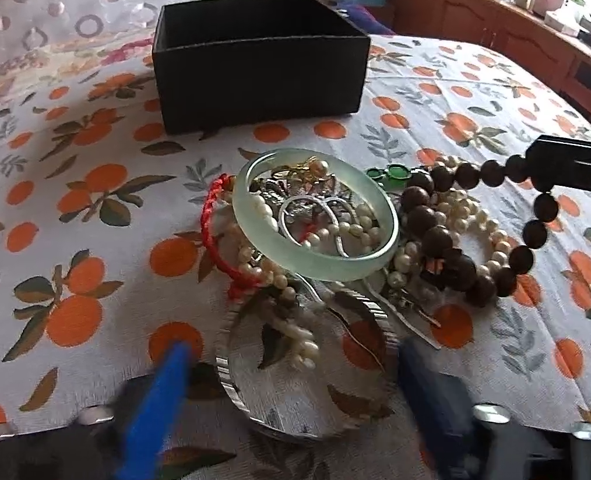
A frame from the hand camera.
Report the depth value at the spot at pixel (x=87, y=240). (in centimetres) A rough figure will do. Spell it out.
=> fifteen centimetres
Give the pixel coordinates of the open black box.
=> (x=259, y=59)
